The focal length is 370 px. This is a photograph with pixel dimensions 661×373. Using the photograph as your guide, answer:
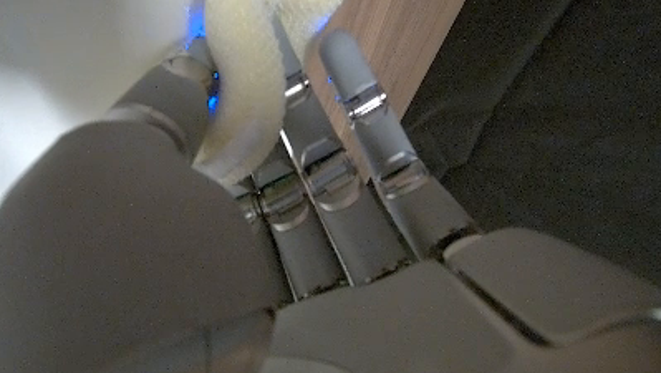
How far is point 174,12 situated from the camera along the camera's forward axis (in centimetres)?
9.5

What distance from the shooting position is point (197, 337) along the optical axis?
44 millimetres

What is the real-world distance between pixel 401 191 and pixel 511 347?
56 mm

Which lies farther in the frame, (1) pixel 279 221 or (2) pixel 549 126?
(2) pixel 549 126

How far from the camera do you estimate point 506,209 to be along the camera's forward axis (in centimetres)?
56.3

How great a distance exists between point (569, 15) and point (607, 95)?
8.1 cm

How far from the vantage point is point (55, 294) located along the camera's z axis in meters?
0.039

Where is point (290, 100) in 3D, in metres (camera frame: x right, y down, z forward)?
(-0.014, -0.025, 0.118)

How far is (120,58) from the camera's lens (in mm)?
92

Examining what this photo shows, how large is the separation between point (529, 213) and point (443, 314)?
1.750 feet

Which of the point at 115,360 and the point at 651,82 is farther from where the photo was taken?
the point at 651,82

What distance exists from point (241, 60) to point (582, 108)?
0.433m

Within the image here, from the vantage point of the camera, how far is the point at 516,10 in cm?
41.6

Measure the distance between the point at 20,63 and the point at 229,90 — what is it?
4.9 centimetres

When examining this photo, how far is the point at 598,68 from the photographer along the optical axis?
0.400m

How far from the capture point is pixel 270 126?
10.5 centimetres

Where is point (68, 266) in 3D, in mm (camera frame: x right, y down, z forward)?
(-33, 9, 41)

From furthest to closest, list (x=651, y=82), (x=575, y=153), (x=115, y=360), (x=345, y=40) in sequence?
1. (x=575, y=153)
2. (x=651, y=82)
3. (x=345, y=40)
4. (x=115, y=360)

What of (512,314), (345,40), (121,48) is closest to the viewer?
(512,314)

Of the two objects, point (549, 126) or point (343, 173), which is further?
point (549, 126)

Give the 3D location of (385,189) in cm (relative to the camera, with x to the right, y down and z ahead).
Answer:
(1.5, 0.1, 11.4)

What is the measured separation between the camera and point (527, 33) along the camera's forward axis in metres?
0.423

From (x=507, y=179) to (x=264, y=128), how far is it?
1.629 ft
